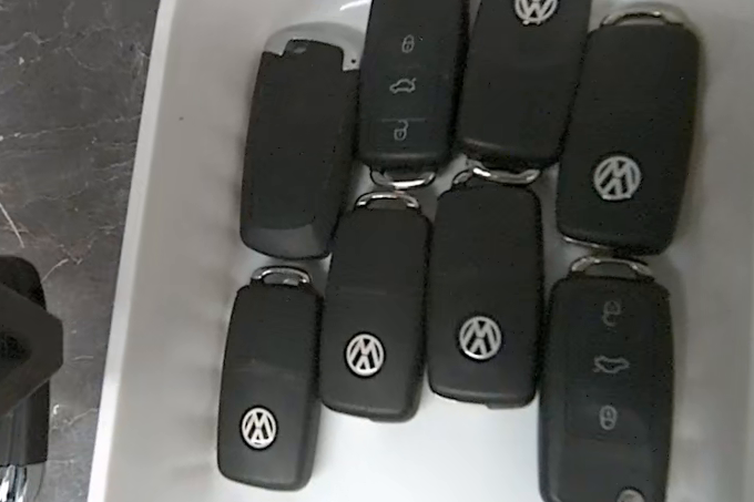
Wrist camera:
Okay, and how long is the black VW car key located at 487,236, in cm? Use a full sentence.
A ruler laid along the black VW car key located at 487,236 would read about 6.2 cm.

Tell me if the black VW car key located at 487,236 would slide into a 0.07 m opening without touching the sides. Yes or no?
Yes

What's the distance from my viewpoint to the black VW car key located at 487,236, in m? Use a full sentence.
Seen from the camera, the black VW car key located at 487,236 lies at a depth of 0.227 m.

